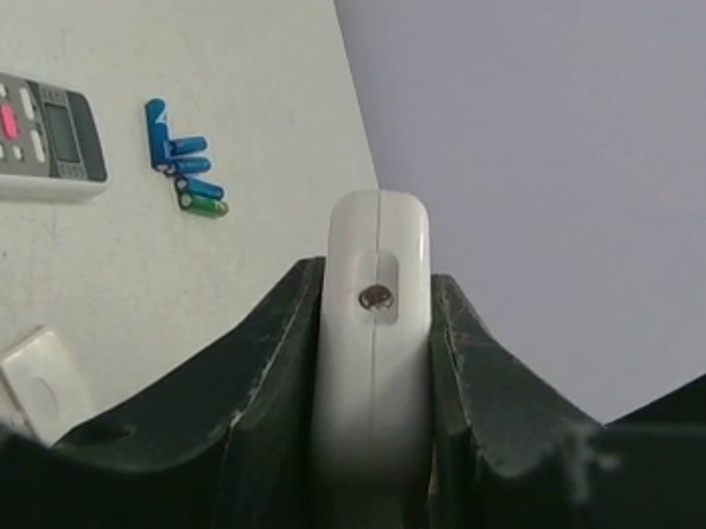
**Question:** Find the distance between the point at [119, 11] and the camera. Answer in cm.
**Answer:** 46.3 centimeters

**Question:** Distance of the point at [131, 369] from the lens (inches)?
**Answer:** 15.2 inches

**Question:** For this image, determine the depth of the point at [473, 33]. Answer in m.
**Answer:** 0.928 meters

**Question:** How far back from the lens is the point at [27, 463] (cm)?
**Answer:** 3.6 centimeters

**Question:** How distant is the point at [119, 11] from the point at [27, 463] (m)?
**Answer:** 0.472 meters

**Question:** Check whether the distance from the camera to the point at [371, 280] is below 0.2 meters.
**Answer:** Yep

